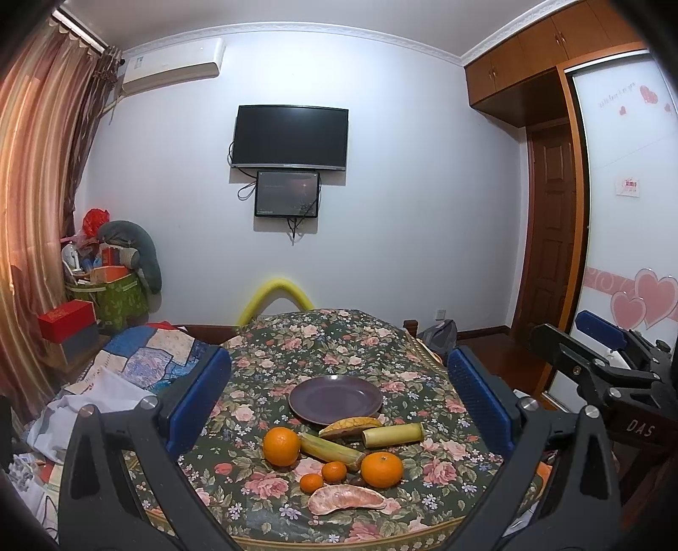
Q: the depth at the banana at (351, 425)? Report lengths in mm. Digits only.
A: 375
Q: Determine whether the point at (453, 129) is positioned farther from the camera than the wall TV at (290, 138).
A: Yes.
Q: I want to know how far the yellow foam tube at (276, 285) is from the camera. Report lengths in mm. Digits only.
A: 1641
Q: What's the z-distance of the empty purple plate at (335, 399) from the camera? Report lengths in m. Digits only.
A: 0.508
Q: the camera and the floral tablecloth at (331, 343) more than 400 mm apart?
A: Yes.
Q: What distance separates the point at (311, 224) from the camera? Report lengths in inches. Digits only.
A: 64.5
